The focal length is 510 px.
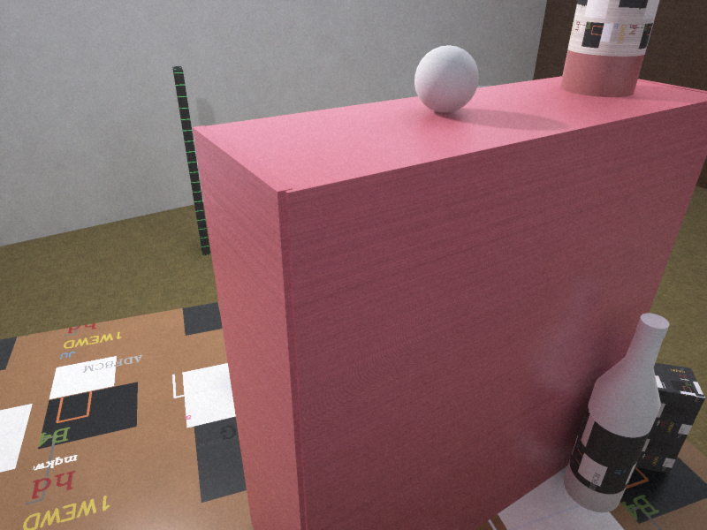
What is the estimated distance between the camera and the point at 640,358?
23.80 inches

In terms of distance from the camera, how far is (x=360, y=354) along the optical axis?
0.403 m

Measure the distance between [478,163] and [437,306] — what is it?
0.403ft

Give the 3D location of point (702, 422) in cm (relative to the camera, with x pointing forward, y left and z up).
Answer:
(175.6, -119.4, -54.0)

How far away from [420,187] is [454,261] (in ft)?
0.278

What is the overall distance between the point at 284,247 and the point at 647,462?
722mm

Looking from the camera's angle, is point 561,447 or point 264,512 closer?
point 264,512

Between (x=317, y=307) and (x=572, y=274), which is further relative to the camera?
(x=572, y=274)

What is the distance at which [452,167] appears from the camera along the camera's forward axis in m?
0.368

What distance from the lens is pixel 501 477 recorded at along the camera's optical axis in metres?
0.660

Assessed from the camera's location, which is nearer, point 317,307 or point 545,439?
point 317,307

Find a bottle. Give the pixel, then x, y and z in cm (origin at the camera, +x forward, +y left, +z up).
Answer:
(617,422), at (63.2, -32.5, -19.4)

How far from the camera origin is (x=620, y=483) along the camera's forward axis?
2.236 ft

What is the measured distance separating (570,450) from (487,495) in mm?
176

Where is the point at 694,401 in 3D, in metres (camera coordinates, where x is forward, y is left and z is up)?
(0.695, -0.462, -0.185)

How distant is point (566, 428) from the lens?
2.330 ft

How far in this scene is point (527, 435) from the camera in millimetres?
647

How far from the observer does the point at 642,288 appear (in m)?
0.643

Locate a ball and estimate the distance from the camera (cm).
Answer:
(446,79), 43.5 cm
